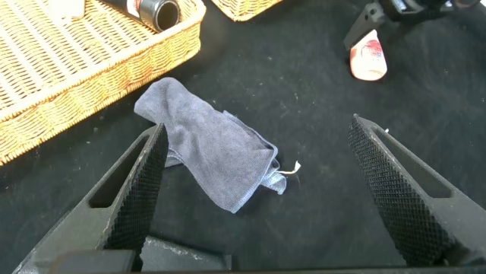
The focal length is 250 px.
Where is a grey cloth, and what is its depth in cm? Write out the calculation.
Pixel: (226, 155)
Endpoints: (140, 97), (258, 184)
Span in pixels = sqrt((258 - 140)^2 + (184 - 97)^2) = 147 px
True span ≈ 15.9 cm
Distance = focal length * true span / span in pixels = 250 * 15.9 / 147 = 27.0 cm
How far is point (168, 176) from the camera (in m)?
0.283
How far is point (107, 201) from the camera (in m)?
0.077
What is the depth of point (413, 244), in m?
0.081
